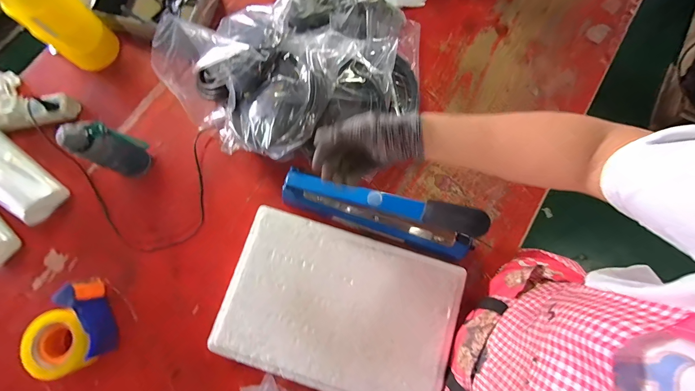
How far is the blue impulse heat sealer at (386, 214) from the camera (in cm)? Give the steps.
Endpoints: (283, 184), (484, 234)
Physical size: about 38.1 cm
Size in pixels = sqrt((484 - 283)^2 + (234 - 184)^2) = 207 px
Focal length: about 300 px
Depth = focal length * physical size / size in pixels = 300 * 38.1 / 207 = 55.2 cm
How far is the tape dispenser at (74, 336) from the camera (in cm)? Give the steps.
Endpoints: (19, 357), (114, 315)
Physical size: about 20.3 cm
Size in pixels = sqrt((114 - 19)^2 + (357 - 315)^2) = 104 px
Depth = focal length * physical size / size in pixels = 300 * 20.3 / 104 = 58.6 cm
